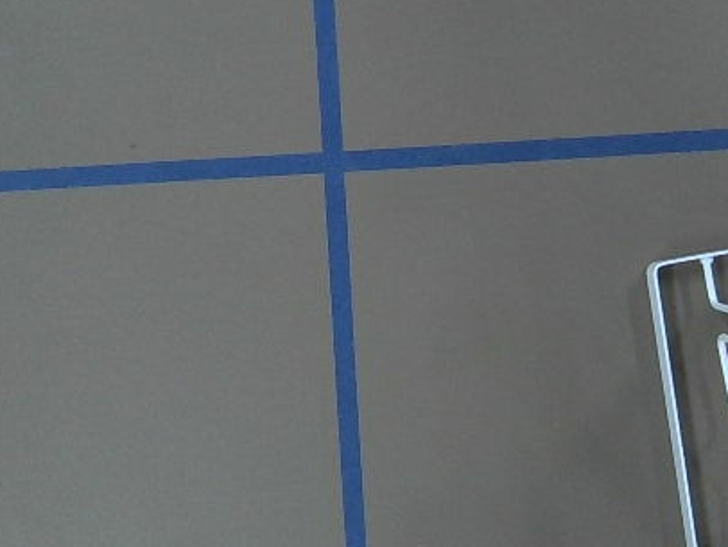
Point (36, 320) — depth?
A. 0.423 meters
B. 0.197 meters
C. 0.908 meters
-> A. 0.423 meters
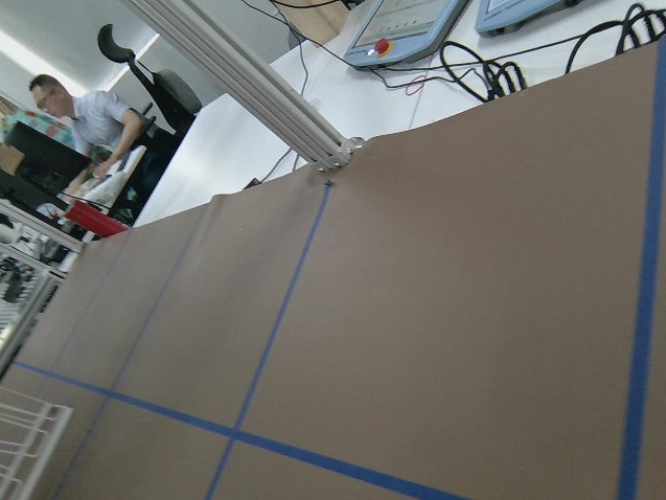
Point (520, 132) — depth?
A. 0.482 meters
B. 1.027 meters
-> A. 0.482 meters
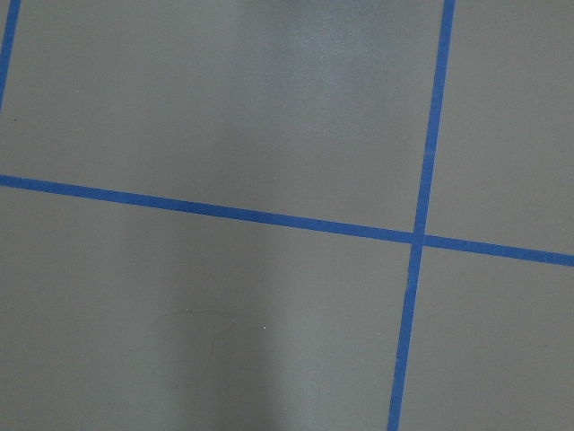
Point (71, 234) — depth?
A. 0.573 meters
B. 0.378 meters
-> B. 0.378 meters
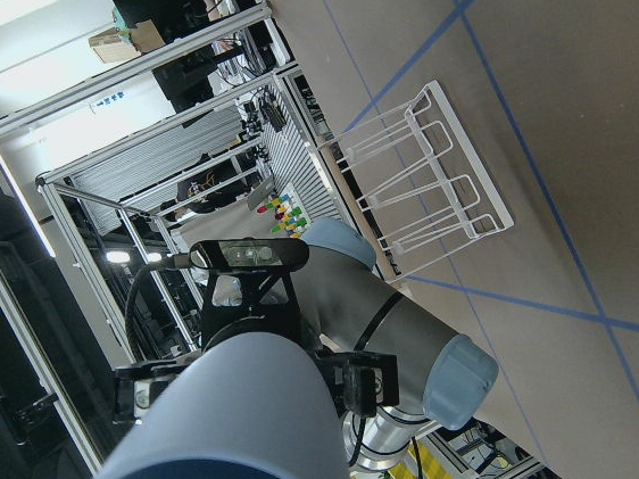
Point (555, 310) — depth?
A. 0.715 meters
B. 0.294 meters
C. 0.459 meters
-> A. 0.715 meters
